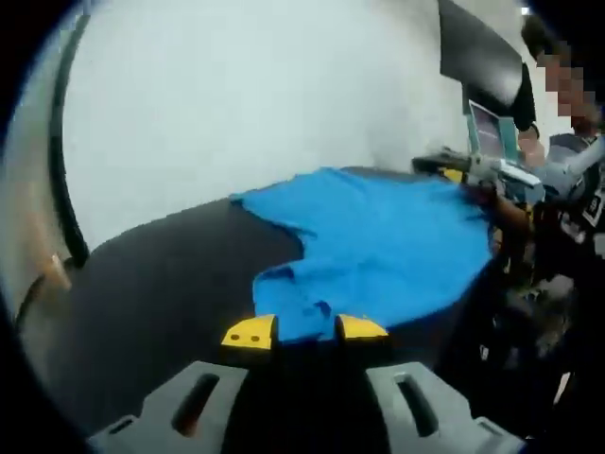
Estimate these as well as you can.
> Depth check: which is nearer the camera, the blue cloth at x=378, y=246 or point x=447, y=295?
Point x=447, y=295
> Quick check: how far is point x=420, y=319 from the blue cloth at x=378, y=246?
134 mm
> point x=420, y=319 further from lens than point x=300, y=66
Nope
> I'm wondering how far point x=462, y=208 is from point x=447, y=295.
314 mm
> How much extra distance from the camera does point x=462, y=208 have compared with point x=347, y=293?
168 mm
